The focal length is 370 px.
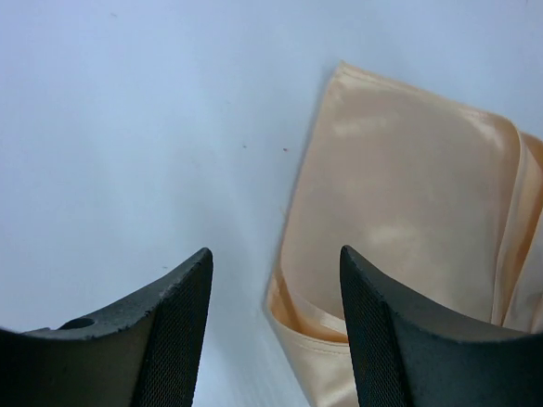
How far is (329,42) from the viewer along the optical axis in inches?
11.17

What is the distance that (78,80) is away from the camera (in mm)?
248

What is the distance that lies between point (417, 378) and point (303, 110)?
225 mm

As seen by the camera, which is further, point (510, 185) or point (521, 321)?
point (510, 185)

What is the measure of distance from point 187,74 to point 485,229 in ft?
0.804

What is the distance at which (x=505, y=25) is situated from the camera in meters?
0.318

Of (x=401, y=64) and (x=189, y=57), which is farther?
(x=401, y=64)

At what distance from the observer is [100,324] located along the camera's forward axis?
76 mm

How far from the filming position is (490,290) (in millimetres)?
255

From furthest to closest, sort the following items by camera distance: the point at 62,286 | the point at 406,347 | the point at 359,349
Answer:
the point at 62,286, the point at 359,349, the point at 406,347

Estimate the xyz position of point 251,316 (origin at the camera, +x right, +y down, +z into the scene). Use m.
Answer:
(-0.013, 0.070, 0.224)

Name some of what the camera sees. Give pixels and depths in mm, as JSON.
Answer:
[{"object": "napkin", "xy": [411, 198], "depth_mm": 262}]

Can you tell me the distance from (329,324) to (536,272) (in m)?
0.163

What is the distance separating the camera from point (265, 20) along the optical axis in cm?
28.0

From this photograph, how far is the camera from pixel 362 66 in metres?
0.283

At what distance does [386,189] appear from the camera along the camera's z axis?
261mm

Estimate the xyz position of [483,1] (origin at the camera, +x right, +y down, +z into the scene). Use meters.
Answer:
(0.189, -0.180, 0.321)

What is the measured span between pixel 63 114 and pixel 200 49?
0.342 feet
